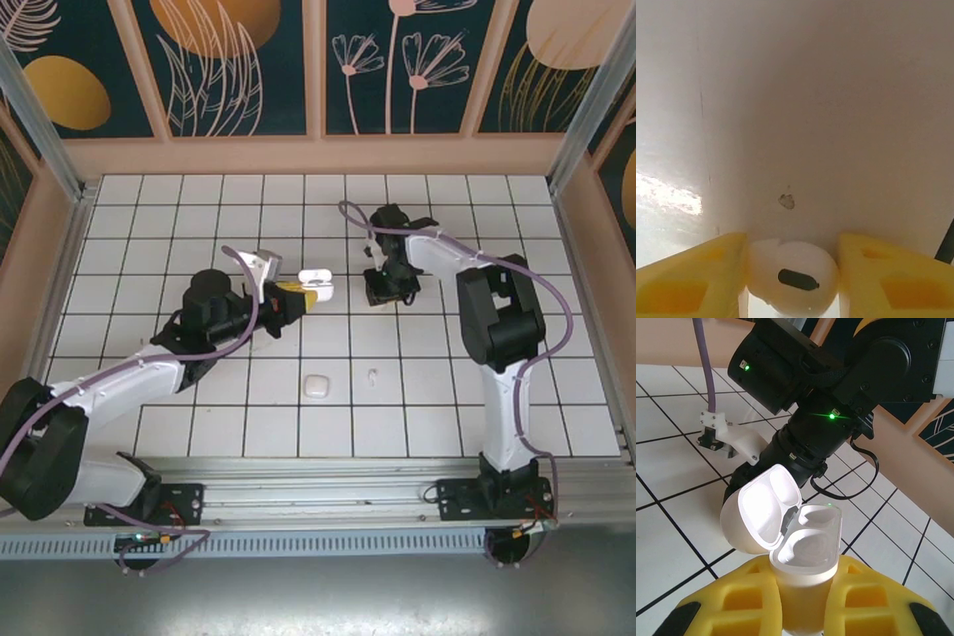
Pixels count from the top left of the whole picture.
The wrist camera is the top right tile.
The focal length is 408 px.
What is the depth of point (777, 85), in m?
0.08
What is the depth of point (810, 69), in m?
0.08
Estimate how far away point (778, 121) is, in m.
0.09
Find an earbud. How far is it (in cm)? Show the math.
Position in the image: (787, 277)
Edges: (752, 292), (836, 292)
Apparent span = 836 − 752 = 84 px
Real span ≈ 1.8 cm
Distance from the camera = focal length × real span / apparent span = 408 × 1.8 / 84 = 8.7 cm
